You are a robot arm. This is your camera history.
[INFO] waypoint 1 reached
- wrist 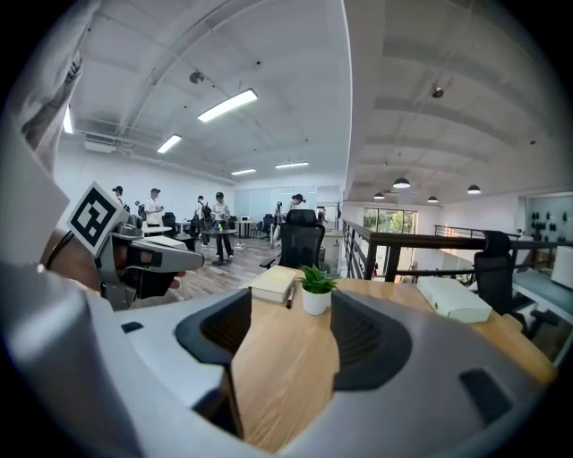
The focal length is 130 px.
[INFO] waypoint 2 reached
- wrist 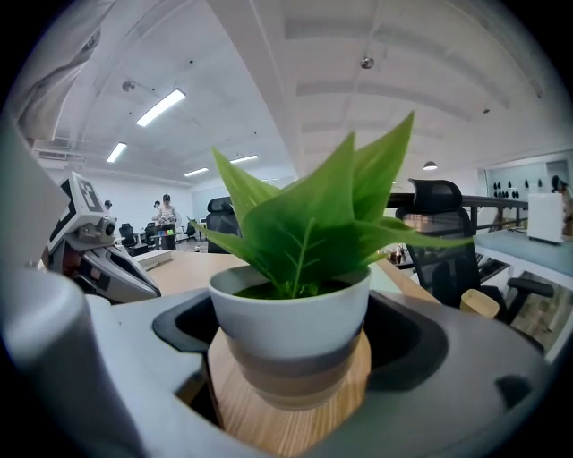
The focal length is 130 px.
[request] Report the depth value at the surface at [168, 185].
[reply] 448 cm
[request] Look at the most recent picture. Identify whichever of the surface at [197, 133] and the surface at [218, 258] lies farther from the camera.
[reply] The surface at [197, 133]
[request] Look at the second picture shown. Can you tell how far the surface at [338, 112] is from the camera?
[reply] 287 cm
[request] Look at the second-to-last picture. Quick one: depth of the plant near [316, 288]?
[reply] 43 cm
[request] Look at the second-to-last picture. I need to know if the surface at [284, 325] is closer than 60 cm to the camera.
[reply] Yes
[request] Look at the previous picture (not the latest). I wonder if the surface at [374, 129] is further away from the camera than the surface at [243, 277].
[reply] Yes
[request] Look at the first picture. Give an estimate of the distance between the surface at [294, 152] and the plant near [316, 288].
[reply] 540 cm
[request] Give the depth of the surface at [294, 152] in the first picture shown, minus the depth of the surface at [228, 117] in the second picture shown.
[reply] 197 cm
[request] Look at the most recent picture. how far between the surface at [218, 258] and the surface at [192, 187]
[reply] 694 cm
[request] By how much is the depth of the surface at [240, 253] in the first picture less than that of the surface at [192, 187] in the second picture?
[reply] 190 cm
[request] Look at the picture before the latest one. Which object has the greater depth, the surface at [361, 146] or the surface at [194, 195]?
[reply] The surface at [194, 195]
